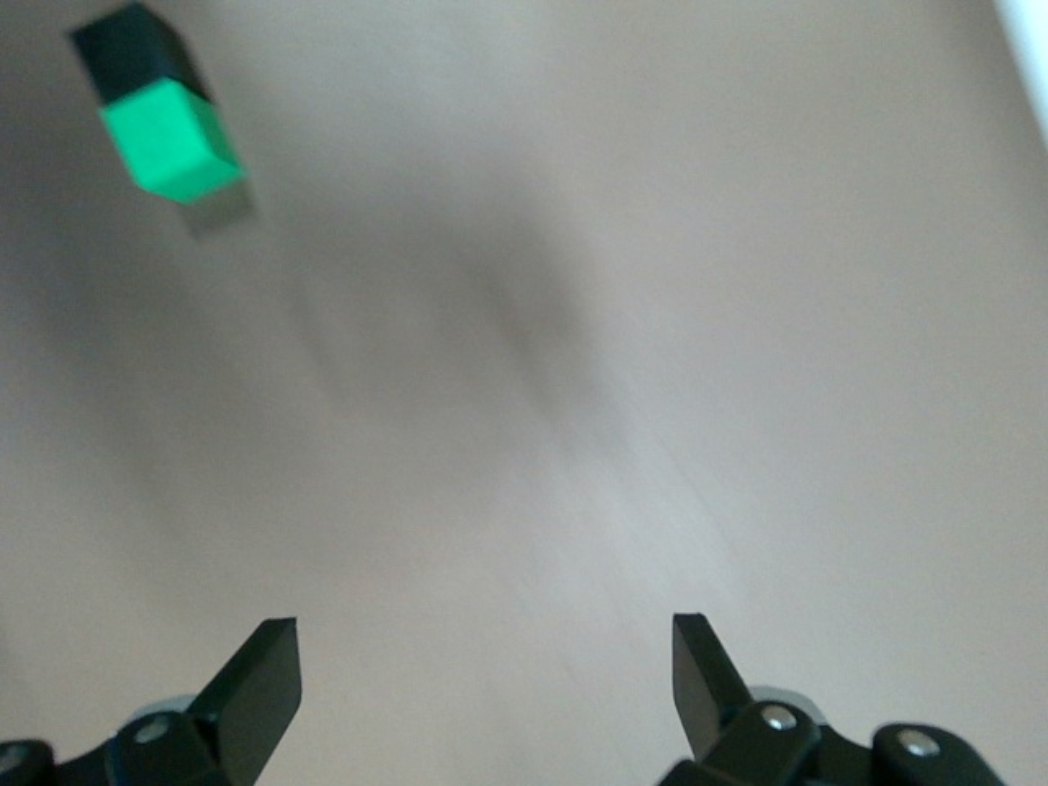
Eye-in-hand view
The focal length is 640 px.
Input: Is the green cube at (176,151) more than 3 cm in width? Return a boolean.
Output: True
